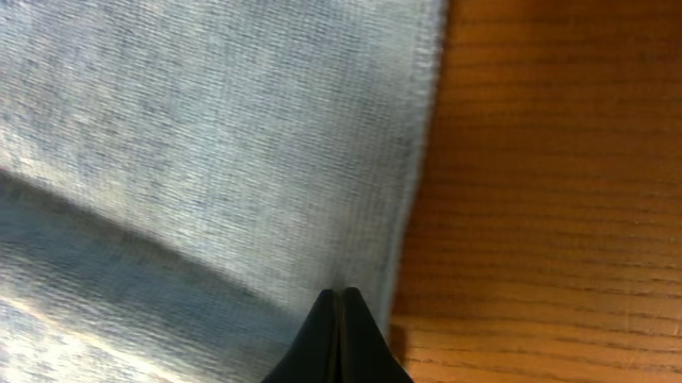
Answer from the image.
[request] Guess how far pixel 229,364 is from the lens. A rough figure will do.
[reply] about 10 cm
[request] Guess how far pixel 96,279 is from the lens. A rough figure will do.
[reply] about 10 cm
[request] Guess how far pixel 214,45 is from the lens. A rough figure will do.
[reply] about 9 cm
